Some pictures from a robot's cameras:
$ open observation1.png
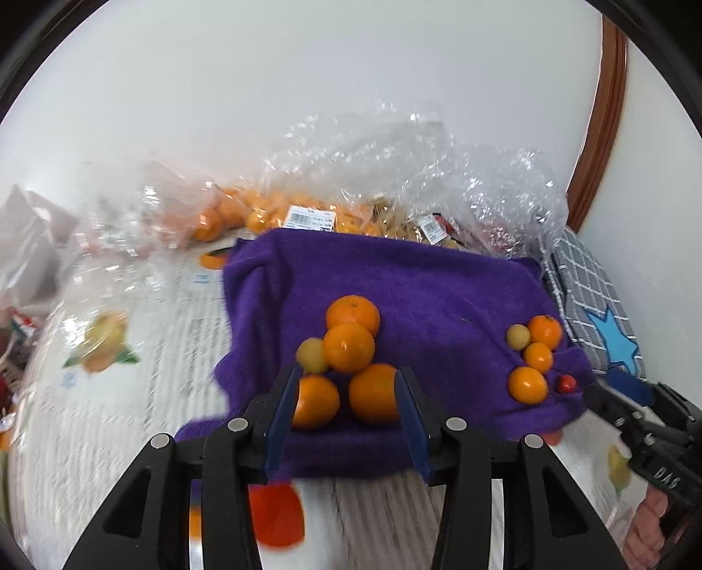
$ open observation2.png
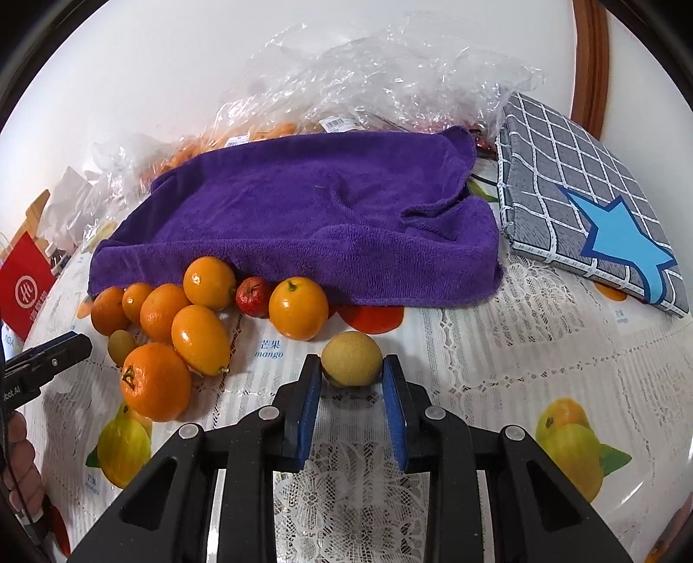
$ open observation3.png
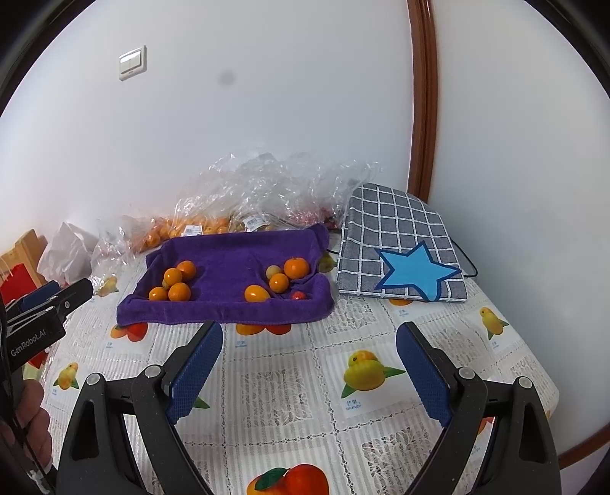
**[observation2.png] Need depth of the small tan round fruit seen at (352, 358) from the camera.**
4.3 inches

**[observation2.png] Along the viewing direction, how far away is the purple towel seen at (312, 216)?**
8.2 inches

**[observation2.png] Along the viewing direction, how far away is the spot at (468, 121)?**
10.0 inches

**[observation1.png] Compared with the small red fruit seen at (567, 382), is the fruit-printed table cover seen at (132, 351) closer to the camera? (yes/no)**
yes

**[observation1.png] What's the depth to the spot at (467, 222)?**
13.3 inches

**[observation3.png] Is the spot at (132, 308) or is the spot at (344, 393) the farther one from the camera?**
the spot at (132, 308)

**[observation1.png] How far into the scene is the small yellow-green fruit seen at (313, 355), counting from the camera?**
7.1 inches

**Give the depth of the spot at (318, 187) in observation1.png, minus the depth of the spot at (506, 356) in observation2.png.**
7.7 inches

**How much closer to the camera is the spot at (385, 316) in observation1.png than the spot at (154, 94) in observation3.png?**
6.2 inches

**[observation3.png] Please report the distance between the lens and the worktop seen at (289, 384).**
10.0 inches

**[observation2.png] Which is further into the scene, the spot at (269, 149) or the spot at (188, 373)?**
the spot at (269, 149)

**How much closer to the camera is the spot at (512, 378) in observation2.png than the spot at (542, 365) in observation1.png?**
3.6 inches

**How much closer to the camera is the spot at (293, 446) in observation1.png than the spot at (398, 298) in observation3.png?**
9.3 inches

